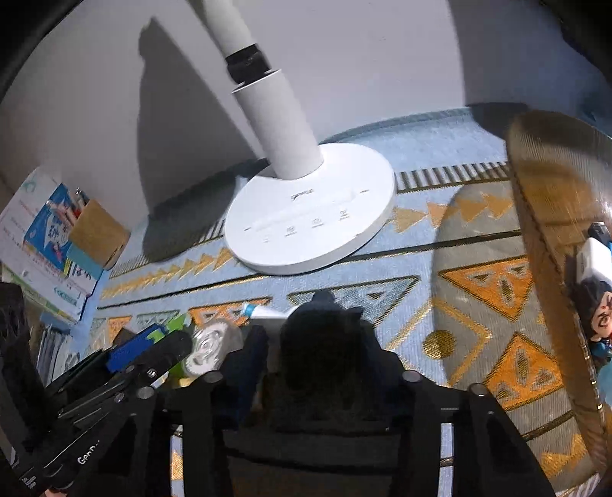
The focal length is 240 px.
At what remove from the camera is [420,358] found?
0.107 m

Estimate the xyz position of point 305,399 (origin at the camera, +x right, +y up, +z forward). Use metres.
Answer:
(-0.002, -0.070, 0.115)

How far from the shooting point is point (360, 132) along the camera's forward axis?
0.755 ft

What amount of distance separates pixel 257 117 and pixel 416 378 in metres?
0.199

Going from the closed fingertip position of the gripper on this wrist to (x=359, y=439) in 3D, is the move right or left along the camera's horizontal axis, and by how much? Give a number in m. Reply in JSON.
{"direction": "right", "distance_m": 0.024}

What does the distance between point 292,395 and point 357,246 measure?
3.94 inches

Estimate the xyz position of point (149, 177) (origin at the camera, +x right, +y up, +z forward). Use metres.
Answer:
(-0.245, 0.145, 0.283)

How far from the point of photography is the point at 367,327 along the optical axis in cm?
10.9

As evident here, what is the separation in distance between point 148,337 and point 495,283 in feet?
0.775

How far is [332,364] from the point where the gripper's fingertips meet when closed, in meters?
0.030

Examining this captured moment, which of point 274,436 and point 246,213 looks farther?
point 246,213

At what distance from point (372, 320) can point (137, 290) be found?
283 millimetres

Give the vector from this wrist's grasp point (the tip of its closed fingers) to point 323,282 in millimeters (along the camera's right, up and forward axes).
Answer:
(8, 29, 25)

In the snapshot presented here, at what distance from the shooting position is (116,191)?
0.294 m

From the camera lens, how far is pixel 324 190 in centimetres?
18.0

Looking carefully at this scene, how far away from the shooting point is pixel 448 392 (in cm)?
6.7

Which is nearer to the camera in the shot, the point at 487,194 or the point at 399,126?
the point at 487,194

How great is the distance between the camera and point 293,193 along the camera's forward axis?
7.60 inches

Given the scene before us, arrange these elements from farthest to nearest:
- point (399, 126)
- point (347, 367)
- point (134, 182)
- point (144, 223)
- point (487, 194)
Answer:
point (144, 223) > point (134, 182) > point (399, 126) > point (487, 194) > point (347, 367)

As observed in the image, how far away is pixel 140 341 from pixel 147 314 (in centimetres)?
9.3

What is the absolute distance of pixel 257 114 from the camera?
0.153m

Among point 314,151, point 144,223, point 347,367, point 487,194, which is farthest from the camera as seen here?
point 144,223

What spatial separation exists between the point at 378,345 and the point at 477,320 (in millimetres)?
63

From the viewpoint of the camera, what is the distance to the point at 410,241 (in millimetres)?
147

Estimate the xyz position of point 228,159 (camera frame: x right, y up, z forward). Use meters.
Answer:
(-0.105, 0.146, 0.272)

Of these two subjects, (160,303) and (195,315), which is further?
(160,303)

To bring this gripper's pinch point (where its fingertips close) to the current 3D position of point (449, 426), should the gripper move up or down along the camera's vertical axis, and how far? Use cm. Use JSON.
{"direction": "down", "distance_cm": 4.0}
